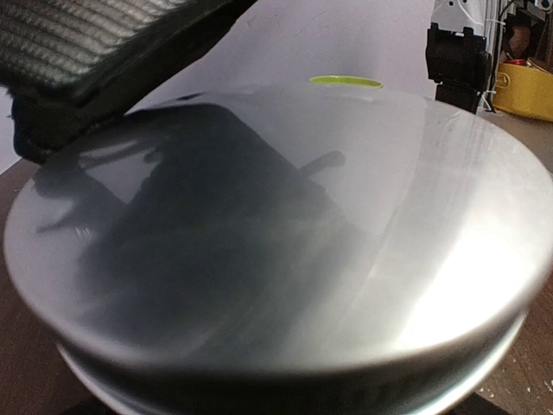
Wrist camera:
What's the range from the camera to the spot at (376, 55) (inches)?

~19.7in

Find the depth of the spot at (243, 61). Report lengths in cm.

~48.5cm

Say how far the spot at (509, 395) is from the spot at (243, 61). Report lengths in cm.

~56.9cm

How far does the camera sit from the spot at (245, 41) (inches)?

~18.3in

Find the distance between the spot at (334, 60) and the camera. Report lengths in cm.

~49.9cm

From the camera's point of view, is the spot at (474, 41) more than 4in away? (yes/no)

yes

